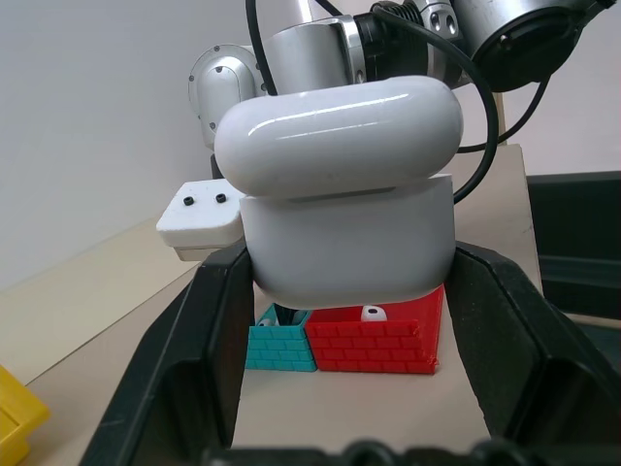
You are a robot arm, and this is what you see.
From where the camera sits, does the surface at [538, 44] lie nearer than the surface at [440, 132]? (yes/no)
no
Ranking the surface at [534, 294] and the surface at [342, 276] by distance from the camera, which comes out farther?
the surface at [342, 276]
How much farther away does the surface at [233, 234] sit than the surface at [415, 223]?
10.9 cm
